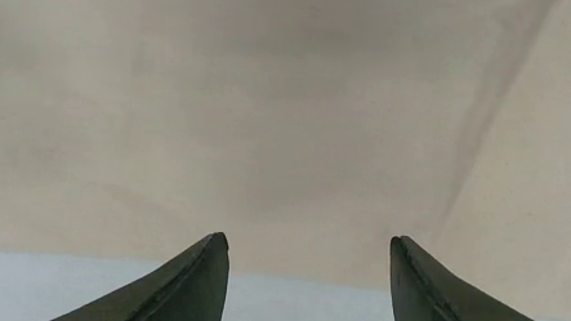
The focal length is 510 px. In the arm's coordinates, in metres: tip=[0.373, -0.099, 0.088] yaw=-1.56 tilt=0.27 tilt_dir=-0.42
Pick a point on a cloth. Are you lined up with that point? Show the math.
Cloth: pixel (317, 65)
Going straight down, the gripper lands at: (298, 124)
Offset right in the picture: about 0.008 m
Offset up in the picture: about 0.025 m
Picture right, in the arm's axes = (cos(yaw), sin(yaw)) = (cos(-1.56), sin(-1.56)) = (0.011, -1.000)
Picture up, in the arm's axes = (-sin(yaw), cos(yaw)) = (1.000, 0.011)
Move = offset right * picture right + offset up * picture up = 0.008 * (0.011, -1.000) + 0.025 * (1.000, 0.011) = (0.025, -0.008) m
New position = tip + move = (0.373, -0.099) + (0.025, -0.008) = (0.398, -0.107) m
Distance to move = sqrt(0.025^2 + (-0.008)^2) = 0.026 m
Lined up (within 0.02 m)? 0.026 >= 0.02, so no
